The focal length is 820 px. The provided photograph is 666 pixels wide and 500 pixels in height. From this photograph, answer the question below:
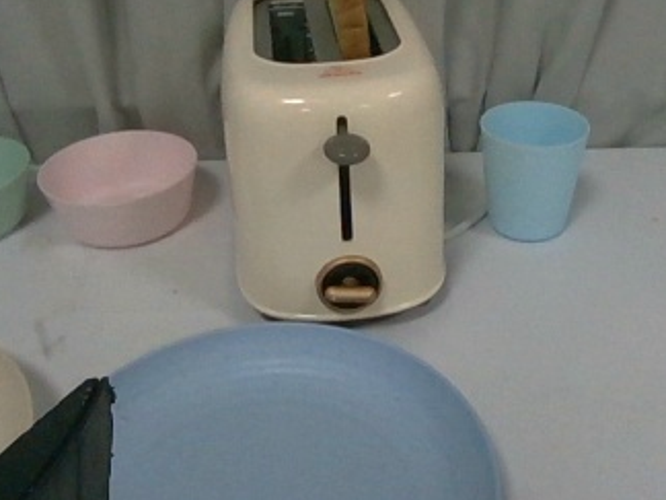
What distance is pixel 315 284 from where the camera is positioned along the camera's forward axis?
0.491 metres

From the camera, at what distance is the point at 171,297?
1.830ft

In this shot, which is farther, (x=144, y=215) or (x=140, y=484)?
(x=144, y=215)

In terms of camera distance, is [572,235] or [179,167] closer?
[572,235]

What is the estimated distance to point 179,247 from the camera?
60.8 centimetres

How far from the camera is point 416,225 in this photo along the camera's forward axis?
19.08 inches

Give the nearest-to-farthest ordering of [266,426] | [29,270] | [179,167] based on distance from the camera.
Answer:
1. [266,426]
2. [29,270]
3. [179,167]

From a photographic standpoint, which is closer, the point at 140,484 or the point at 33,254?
the point at 140,484

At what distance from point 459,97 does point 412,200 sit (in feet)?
0.723

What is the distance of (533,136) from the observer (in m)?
0.615

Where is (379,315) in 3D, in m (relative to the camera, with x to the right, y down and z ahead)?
(0.029, 0.040, 0.511)

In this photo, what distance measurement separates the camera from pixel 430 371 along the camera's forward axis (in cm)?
45.5

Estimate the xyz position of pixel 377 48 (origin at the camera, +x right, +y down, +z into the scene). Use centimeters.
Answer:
(2.7, -12.4, 49.5)

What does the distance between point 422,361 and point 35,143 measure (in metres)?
0.412

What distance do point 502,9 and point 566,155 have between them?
138mm

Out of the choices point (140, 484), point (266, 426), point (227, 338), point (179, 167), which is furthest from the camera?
point (179, 167)

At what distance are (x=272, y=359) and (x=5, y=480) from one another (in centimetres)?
40.9

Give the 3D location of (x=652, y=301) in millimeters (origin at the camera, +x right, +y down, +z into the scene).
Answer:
(210, 34, 536)

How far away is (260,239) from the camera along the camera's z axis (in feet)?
1.595

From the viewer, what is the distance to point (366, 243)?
0.479 m

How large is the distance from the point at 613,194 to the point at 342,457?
350 mm

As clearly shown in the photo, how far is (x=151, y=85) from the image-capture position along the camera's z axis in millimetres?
647

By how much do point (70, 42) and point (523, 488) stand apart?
47.1cm
